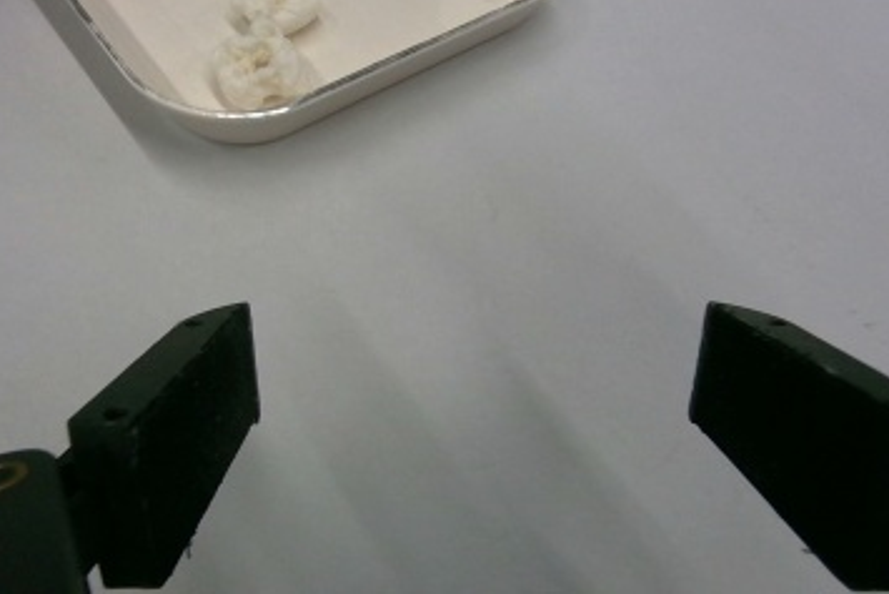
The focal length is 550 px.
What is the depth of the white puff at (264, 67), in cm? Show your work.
Actual span ≈ 2.3 cm
Endpoints: (223, 97), (293, 48)
Apparent span = sqrt((293 - 223)^2 + (97 - 48)^2) = 85 px
Depth = focal length * actual span / apparent span = 550 * 2.3 / 85 = 14.9 cm
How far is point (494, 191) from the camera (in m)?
0.159
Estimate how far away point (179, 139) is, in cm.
14.8
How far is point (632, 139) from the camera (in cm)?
17.9
